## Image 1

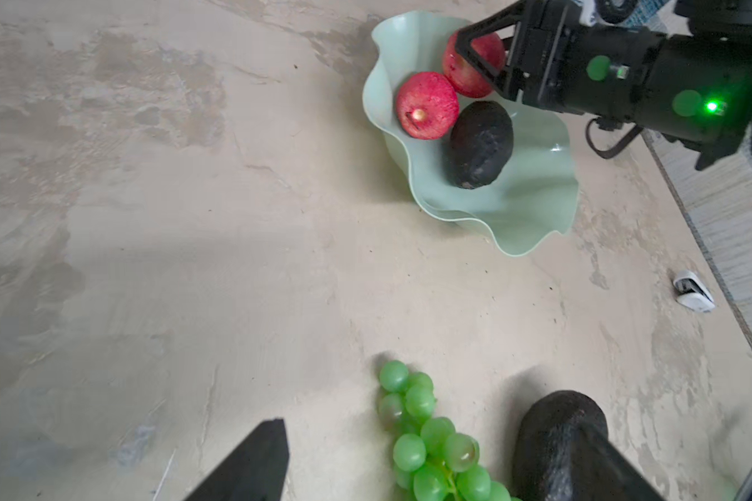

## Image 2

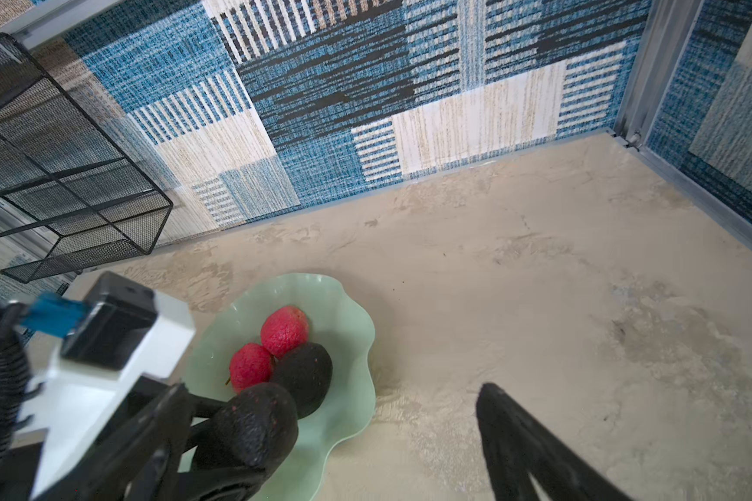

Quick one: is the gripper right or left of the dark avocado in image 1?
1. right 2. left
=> 2. left
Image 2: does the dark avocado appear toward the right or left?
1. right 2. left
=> 2. left
